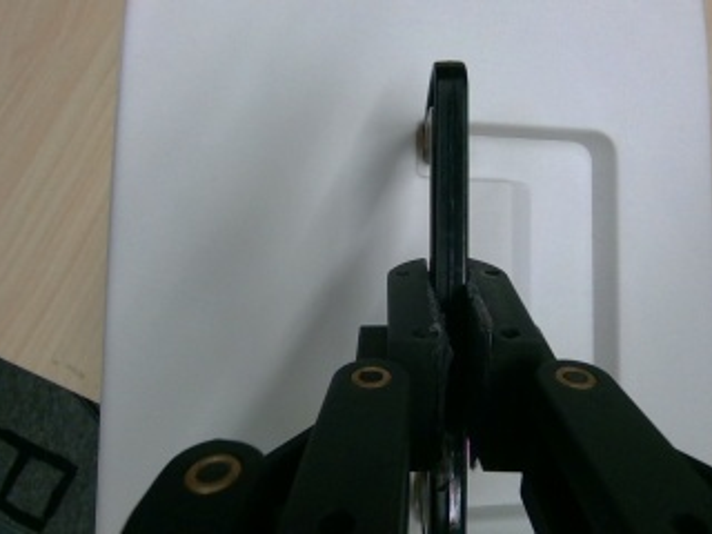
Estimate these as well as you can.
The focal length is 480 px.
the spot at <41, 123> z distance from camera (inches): 11.9
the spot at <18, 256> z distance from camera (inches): 11.5
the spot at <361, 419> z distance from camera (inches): 2.5
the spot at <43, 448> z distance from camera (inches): 38.4
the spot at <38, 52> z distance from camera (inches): 12.2
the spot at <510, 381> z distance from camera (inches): 3.0
